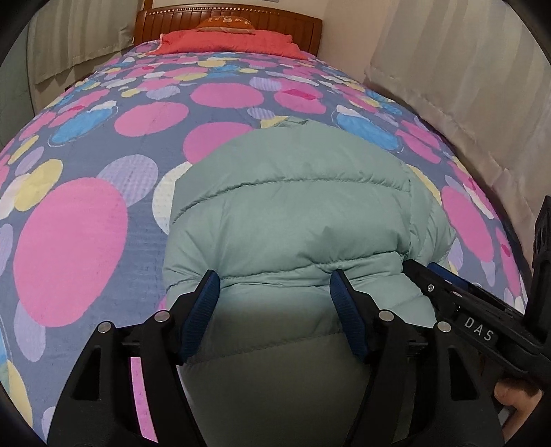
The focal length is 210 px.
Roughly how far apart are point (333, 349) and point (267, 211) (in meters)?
0.074

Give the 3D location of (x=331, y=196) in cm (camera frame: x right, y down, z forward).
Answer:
(3.0, -1.4, 11.2)

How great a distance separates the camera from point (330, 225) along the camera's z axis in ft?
0.341

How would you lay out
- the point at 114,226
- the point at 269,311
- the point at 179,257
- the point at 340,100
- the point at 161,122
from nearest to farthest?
the point at 269,311 < the point at 179,257 < the point at 114,226 < the point at 161,122 < the point at 340,100

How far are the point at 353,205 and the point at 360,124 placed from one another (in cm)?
37.7

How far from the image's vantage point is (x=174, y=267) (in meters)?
0.114

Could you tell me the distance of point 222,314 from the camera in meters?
0.097

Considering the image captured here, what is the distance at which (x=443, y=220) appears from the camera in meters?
0.154

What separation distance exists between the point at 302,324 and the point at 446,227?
172 mm

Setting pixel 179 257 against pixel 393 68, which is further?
pixel 393 68

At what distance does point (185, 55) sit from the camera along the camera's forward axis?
2.447 feet

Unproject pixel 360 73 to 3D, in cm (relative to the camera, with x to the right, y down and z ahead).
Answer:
(46.9, -83.9, 90.5)

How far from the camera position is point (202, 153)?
0.239m

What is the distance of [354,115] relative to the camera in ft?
1.432

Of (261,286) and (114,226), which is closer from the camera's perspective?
(261,286)

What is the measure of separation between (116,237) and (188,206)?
0.301ft

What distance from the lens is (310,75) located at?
2.139 ft
